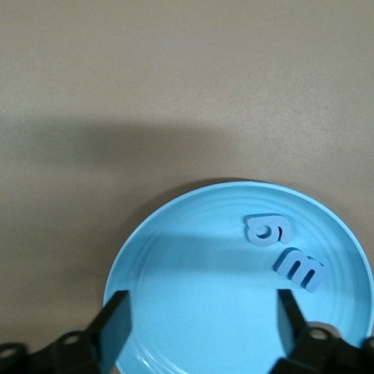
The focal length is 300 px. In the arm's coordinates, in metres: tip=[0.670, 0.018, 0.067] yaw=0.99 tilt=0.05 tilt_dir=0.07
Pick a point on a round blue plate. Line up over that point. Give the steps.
Round blue plate: pixel (176, 312)
Going straight down, the gripper lands at: (206, 253)
Gap right in the image ~ -0.024 m
Gap up in the image ~ -0.048 m
Image right, in the arm's axes = (cos(yaw), sin(yaw)) = (cos(0.99), sin(0.99)) = (0.549, 0.836)
Image up, in the arm's axes = (-sin(yaw), cos(yaw)) = (-0.836, 0.549)
Move = gap right * image right + gap up * image up = -0.024 * (0.549, 0.836) + (-0.048) * (-0.836, 0.549) = (0.027, -0.046) m
Goal = tip + move = (0.670, 0.018) + (0.027, -0.046) = (0.697, -0.028) m
Distance to move = sqrt(0.027**2 + (-0.046)**2) = 0.053 m
Lined up to begin with (within 0.02 m)? 0.053 >= 0.02, so no
